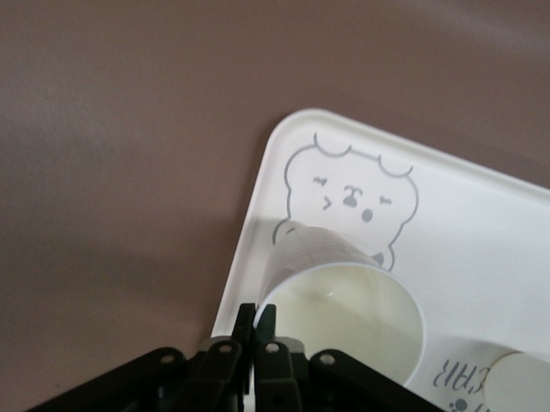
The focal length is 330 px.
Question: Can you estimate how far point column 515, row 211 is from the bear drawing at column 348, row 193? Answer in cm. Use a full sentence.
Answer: The real-world distance between the bear drawing at column 348, row 193 and point column 515, row 211 is approximately 14 cm.

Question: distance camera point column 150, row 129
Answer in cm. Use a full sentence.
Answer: The z-distance from the camera to point column 150, row 129 is 22 cm.

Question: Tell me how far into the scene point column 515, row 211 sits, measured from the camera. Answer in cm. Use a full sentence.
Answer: Point column 515, row 211 has a depth from the camera of 26 cm.

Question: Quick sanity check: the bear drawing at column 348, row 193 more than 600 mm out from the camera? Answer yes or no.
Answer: no

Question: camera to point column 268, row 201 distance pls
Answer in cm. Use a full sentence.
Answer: In this image, the depth of point column 268, row 201 is roughly 23 cm.

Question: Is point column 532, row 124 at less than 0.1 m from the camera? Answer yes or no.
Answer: no

